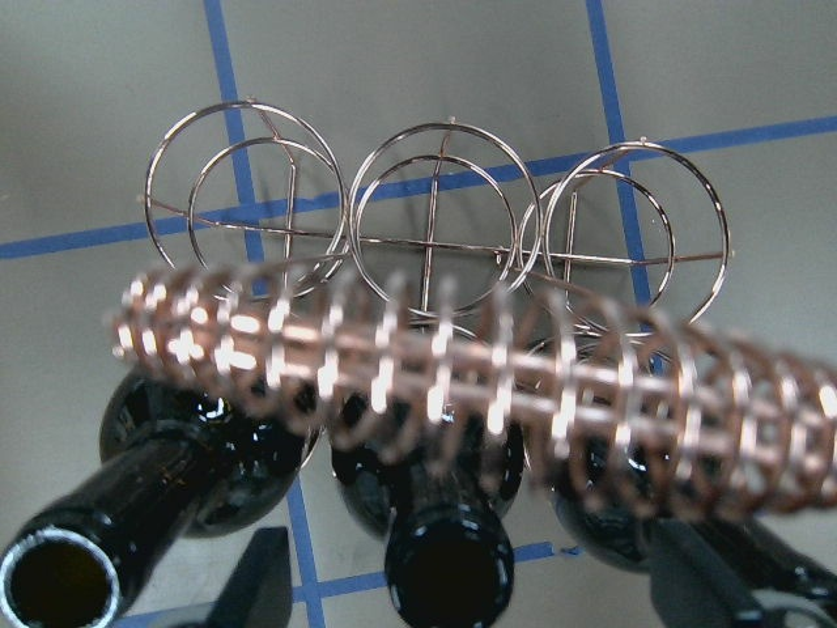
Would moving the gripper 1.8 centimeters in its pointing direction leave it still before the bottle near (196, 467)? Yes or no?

No.

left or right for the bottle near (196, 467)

left

